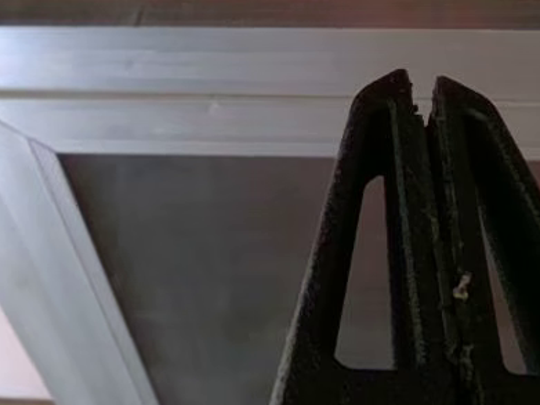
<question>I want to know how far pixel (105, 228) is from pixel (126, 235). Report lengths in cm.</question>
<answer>1.1 cm</answer>
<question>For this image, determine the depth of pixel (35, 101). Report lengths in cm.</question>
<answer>40.7 cm</answer>
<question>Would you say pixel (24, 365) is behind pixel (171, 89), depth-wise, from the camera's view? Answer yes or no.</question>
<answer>Yes</answer>
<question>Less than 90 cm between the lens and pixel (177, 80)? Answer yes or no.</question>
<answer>Yes</answer>
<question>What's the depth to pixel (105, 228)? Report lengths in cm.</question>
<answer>48.1 cm</answer>
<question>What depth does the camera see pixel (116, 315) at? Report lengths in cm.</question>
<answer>54.4 cm</answer>
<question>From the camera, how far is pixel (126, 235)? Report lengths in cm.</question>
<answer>48.3 cm</answer>
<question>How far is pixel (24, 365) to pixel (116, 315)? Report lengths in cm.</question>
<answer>58.7 cm</answer>
